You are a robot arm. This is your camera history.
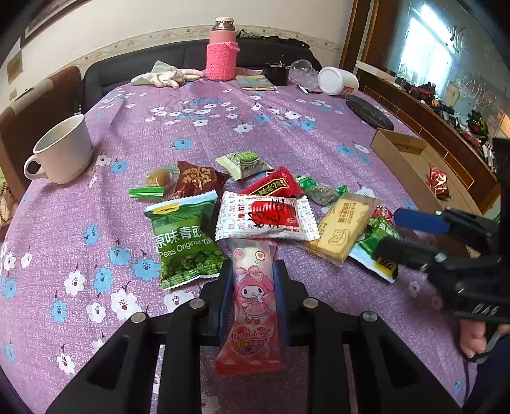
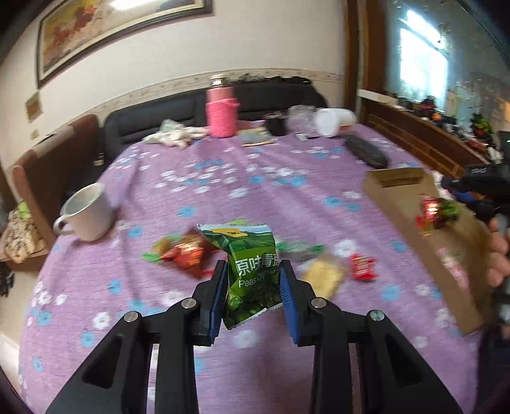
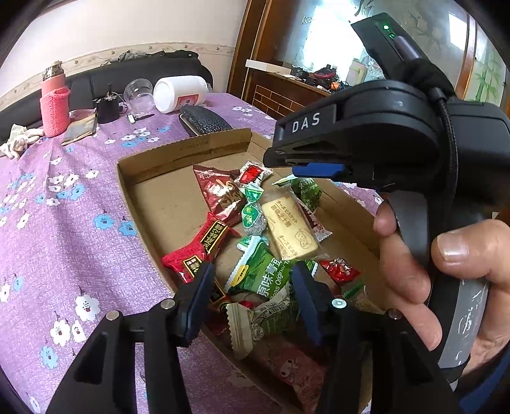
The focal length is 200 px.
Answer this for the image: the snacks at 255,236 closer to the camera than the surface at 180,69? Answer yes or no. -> Yes
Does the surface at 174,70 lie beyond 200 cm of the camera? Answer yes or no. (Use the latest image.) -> No
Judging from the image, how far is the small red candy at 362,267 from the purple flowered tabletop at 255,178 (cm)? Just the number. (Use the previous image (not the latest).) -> 23
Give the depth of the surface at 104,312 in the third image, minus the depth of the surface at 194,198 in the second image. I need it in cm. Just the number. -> -21
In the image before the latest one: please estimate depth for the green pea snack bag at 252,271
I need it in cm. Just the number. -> 10
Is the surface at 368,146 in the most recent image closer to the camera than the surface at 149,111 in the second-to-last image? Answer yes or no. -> Yes
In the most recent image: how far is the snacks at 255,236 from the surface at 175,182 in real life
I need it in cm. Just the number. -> 12
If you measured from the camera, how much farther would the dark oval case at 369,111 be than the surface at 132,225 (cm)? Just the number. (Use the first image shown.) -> 19
